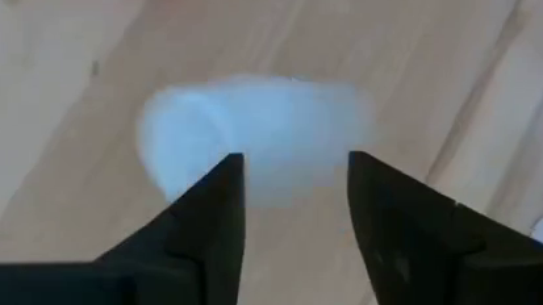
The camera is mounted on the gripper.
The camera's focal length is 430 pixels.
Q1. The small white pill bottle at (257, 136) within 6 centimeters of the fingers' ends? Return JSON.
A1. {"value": false}

